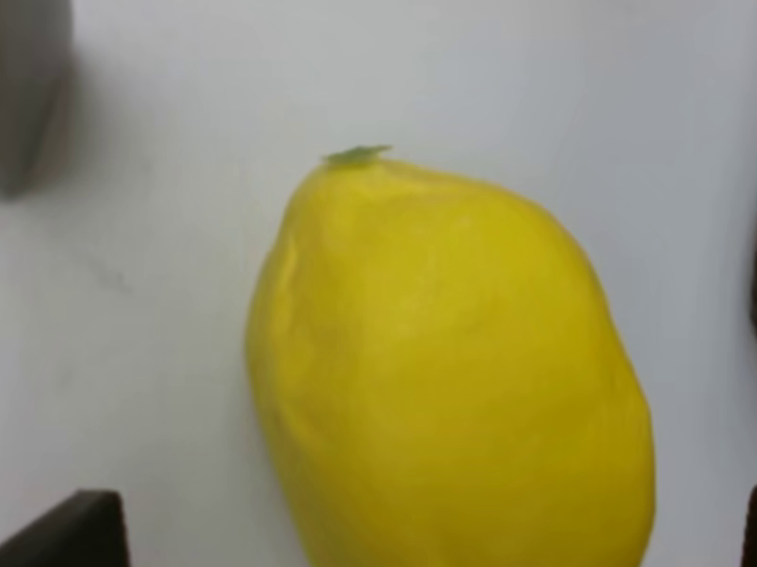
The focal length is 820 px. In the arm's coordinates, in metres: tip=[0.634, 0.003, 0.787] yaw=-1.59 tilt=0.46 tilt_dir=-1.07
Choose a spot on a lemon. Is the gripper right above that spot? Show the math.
Lemon: pixel (447, 407)
Spot straight below the gripper: (446, 532)
Gap right in the image ≈ 0.000 m
Gap up in the image ≈ 0.019 m
Image right, in the arm's axes = (cos(yaw), sin(yaw)) = (cos(-1.59), sin(-1.59)) = (-0.019, -1.000)
Image up, in the arm's axes = (-sin(yaw), cos(yaw)) = (1.000, -0.019)
Move = gap right × image right + gap up × image up = 0.000 × (-0.019, -1.000) + 0.019 × (1.000, -0.019) = (0.019, 0.000) m
Target = tip + move = (0.634, 0.003) + (0.019, 0.000) = (0.653, 0.003) m
Length of the move = √(0.019² + 0.000²) = 0.019 m
Lined up (within 0.02 m)? 0.019 < 0.02, so yes
